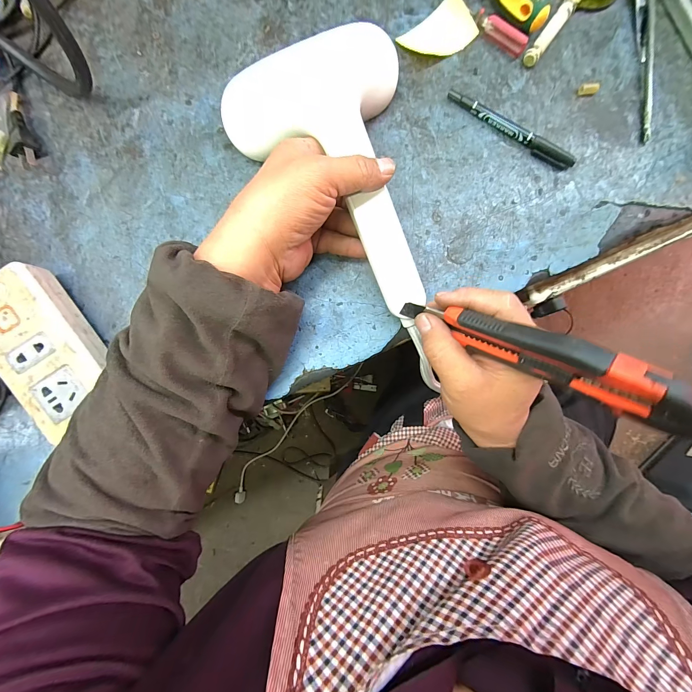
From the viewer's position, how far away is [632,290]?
1126mm

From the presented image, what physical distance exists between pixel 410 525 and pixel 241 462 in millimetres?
971

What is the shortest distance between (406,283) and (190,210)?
0.220 meters

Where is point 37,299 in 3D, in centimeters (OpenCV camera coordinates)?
(-25.4, -3.8, 25.5)

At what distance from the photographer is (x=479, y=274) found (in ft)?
0.982

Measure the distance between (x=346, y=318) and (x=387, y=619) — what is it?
0.218 m

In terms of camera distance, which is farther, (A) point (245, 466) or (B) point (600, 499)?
(A) point (245, 466)

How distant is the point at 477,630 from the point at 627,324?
1422 mm

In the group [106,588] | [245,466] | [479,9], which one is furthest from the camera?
[245,466]

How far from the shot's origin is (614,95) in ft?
1.011

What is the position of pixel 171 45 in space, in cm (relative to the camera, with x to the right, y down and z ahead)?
(-17.3, -29.9, 30.8)

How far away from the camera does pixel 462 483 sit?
12.69 inches

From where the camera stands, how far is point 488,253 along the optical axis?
0.300 metres

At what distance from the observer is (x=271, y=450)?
107.4cm

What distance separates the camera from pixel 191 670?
0.541 ft

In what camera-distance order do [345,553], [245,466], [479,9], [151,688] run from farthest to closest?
[245,466] > [479,9] > [345,553] > [151,688]

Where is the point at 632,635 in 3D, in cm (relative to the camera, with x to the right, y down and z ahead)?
(15.2, 15.4, 16.4)

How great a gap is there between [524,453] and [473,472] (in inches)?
4.23

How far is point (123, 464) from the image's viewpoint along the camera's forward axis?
20.5 centimetres

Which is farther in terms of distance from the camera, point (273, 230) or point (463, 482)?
point (463, 482)

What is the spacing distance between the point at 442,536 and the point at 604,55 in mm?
477

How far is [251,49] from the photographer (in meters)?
0.310

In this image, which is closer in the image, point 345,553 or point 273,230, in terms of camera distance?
point 273,230
